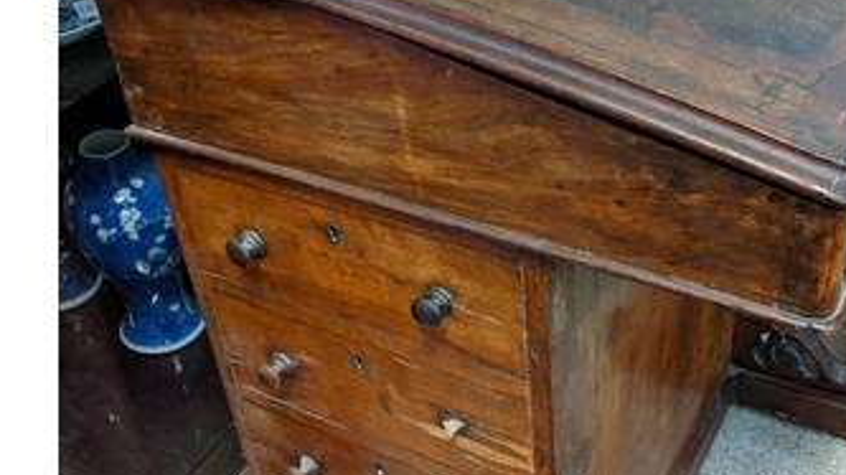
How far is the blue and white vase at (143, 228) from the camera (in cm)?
154.9
